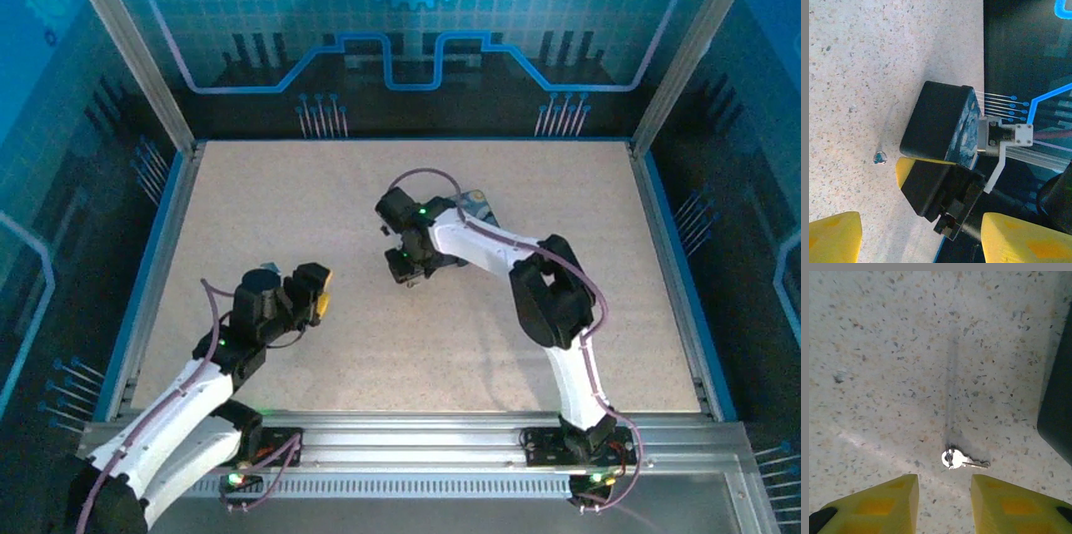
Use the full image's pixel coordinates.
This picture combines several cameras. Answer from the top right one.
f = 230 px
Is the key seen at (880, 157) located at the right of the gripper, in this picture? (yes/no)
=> No
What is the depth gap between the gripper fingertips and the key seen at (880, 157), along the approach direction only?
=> About 196 millimetres
